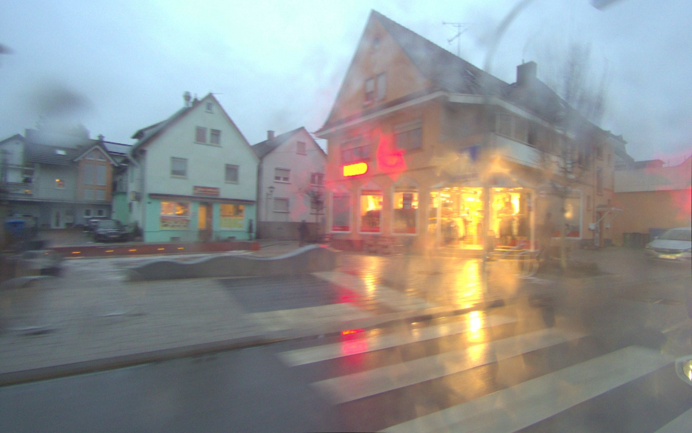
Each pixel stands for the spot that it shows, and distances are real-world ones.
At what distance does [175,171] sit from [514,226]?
22.8 metres

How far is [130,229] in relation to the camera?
27381 mm

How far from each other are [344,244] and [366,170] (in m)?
4.43

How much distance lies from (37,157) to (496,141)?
137 ft

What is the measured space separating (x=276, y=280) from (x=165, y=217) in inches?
789

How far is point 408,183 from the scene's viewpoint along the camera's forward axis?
17.7 metres

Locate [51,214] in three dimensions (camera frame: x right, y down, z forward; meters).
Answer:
(-30.74, -0.49, 36.70)

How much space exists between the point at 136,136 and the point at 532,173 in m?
29.4

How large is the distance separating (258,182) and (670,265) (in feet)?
87.8

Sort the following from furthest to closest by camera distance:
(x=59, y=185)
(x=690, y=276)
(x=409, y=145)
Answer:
(x=59, y=185) > (x=409, y=145) > (x=690, y=276)

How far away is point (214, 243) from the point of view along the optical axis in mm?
19104

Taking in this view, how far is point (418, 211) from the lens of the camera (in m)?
17.4

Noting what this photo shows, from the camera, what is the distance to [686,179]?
72.0ft

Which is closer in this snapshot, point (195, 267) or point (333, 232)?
point (195, 267)

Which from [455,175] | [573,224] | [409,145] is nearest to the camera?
[455,175]

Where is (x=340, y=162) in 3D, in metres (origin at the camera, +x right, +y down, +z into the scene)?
(-0.54, -3.41, 22.24)

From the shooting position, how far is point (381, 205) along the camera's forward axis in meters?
19.4

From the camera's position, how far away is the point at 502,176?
1453 centimetres

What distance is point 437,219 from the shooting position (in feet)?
51.2

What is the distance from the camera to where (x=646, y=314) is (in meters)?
22.9

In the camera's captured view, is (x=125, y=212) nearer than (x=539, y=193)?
No

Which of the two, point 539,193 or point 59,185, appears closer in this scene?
point 539,193

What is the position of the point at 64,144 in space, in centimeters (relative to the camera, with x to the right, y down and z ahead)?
(-3072, -770, 3834)
